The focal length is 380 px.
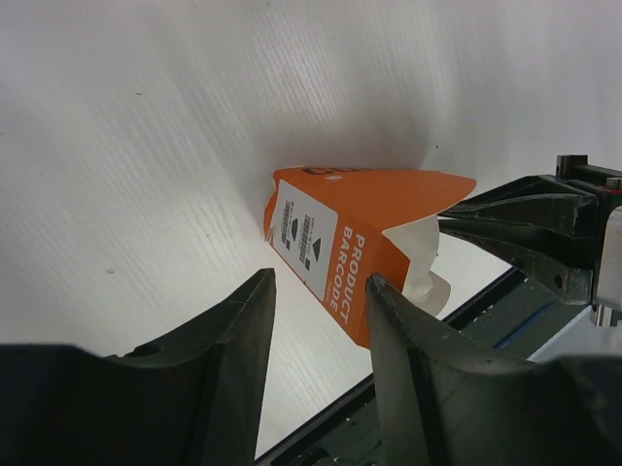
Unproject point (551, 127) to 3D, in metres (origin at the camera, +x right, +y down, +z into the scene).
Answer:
(0.228, -0.103, 0.364)

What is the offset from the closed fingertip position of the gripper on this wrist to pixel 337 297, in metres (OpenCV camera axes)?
(0.009, 0.010, 0.024)

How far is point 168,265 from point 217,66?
5.03 inches

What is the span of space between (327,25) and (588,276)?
8.30 inches

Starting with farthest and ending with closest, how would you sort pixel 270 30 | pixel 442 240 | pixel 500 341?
pixel 500 341 → pixel 442 240 → pixel 270 30

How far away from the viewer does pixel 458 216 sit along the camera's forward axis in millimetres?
271

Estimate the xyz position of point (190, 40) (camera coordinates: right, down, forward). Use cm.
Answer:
(-7.0, -10.9, 21.2)

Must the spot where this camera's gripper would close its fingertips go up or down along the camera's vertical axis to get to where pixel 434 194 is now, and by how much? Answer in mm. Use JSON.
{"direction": "up", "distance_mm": 38}

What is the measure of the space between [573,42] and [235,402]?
416mm

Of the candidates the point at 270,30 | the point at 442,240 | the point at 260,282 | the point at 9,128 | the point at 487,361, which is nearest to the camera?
the point at 487,361

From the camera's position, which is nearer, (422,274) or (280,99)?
(422,274)

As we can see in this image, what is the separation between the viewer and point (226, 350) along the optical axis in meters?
0.079

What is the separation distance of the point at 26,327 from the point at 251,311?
0.197m

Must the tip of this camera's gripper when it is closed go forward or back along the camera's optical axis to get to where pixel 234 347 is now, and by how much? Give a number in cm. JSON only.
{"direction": "back", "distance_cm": 6.4}

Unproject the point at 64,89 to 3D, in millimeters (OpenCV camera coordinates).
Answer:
(-131, -75, 195)

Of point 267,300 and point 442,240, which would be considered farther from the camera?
point 442,240

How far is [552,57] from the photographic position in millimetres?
335

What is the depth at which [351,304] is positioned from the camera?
6.46 inches

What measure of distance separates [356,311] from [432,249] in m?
0.081

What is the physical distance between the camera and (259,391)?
4.64 inches

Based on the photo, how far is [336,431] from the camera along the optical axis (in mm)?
369

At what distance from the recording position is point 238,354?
89mm

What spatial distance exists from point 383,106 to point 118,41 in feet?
0.570

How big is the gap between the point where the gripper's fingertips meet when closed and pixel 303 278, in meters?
0.058

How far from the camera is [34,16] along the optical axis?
18.1cm

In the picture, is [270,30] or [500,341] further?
[500,341]

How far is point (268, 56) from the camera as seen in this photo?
233 millimetres
